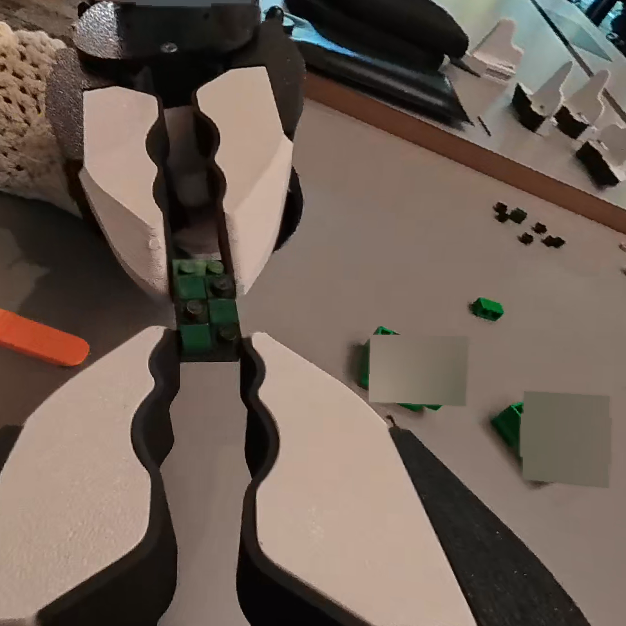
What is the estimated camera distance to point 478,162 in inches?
21.08

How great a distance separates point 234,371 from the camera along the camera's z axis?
0.238m

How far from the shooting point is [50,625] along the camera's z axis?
2.09 inches

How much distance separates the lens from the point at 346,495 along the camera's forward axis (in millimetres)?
80

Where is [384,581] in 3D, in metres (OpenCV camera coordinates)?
(0.009, 0.036, 0.067)

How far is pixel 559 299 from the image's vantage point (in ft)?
1.404

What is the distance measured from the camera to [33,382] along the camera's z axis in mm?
186

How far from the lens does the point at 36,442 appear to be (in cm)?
8.0

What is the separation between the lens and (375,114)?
1.678 feet

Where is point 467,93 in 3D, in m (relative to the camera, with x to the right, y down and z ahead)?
(0.150, -0.225, 0.634)

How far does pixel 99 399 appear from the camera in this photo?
0.092 metres

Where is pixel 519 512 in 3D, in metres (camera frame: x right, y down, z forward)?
(0.092, 0.096, 0.257)
